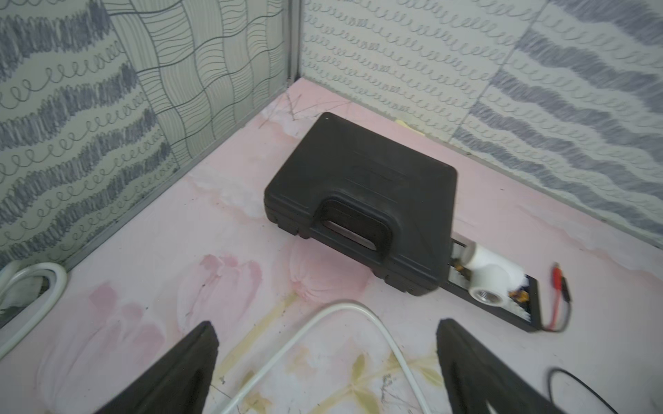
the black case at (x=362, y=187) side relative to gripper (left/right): right
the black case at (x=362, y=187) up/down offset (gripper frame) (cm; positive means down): 3
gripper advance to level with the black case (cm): 21
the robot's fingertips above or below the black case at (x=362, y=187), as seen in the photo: below
